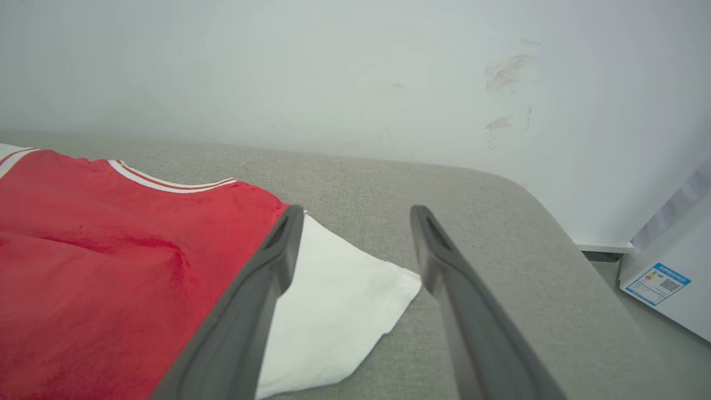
The real-world distance between the spot at (646, 286) and the white wall at pixel (355, 67) is approximately 81.5 centimetres.
The real-world distance between the spot at (627, 149) and the spot at (360, 380) is approximately 71.2 centimetres.
The real-world distance between the spot at (462, 20) and the spot at (542, 286) is approximately 40.2 centimetres.
The real-world distance between the spot at (195, 58) and the spot at (263, 61) is approximately 11.9 centimetres.
In this image, the depth of the white wall at pixel (355, 67) is roughly 46.5 centimetres.
From where the picture was taken, the spot at (195, 58) is about 45.8 centimetres away.
Seen from the camera, the spot at (646, 286) lies at a depth of 59.3 centimetres.
When the spot at (360, 380) and the spot at (462, 20) are compared by camera distance, the farther is the spot at (462, 20).
